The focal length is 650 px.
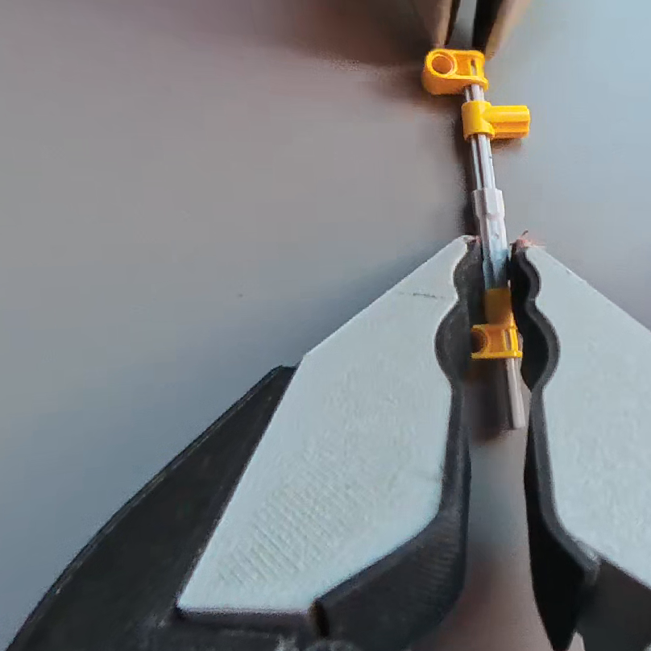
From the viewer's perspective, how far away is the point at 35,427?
15.3 centimetres

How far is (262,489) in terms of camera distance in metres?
0.082

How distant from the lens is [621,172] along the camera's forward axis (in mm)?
150

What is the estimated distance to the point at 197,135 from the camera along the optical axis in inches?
6.34

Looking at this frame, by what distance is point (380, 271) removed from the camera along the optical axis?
15.2 cm

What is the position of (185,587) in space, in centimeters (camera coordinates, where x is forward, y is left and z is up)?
(7.3, 1.3, -2.6)

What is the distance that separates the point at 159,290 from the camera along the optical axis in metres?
0.156

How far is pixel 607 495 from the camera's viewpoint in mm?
71

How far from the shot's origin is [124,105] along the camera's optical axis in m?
0.164

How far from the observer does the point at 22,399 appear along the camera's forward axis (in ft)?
0.505

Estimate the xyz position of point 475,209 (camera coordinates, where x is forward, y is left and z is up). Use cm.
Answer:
(15.0, -3.7, 2.8)
